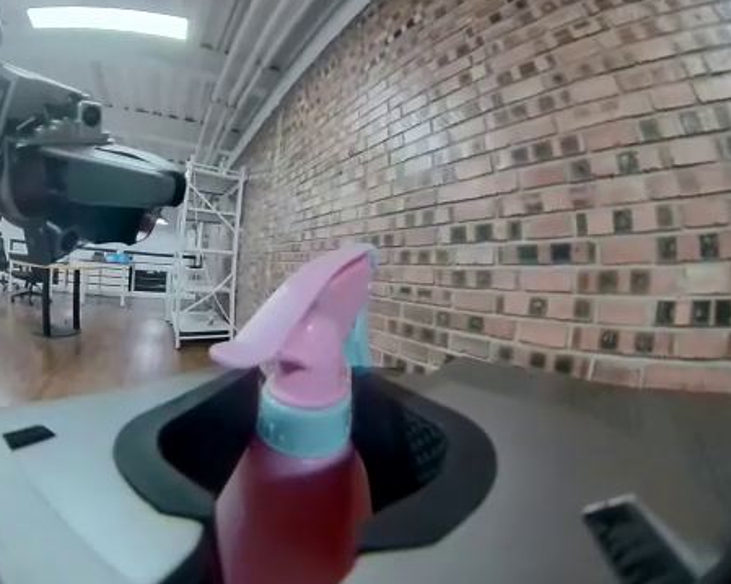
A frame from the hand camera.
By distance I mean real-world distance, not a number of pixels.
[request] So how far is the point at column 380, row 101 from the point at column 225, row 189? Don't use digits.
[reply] two thousand six hundred forty-nine millimetres
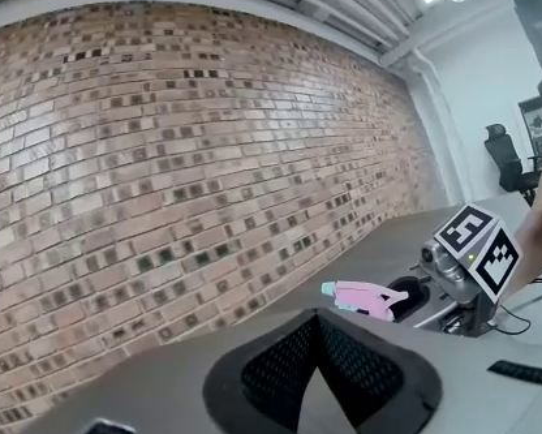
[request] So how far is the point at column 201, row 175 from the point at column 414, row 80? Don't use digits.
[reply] three thousand three hundred fifty-eight millimetres
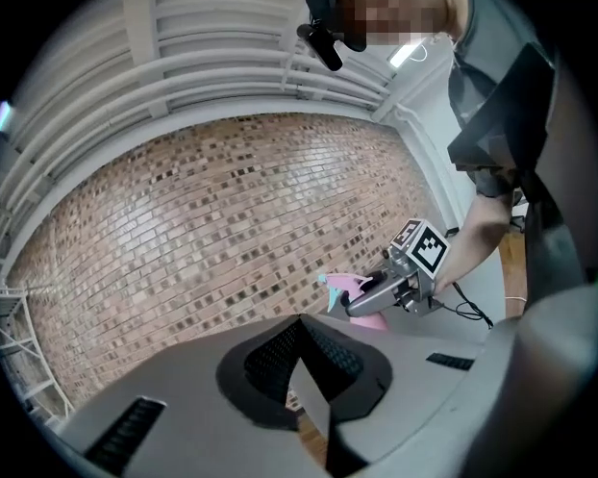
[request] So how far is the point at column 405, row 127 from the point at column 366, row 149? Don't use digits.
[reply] one thousand six hundred sixty-six millimetres
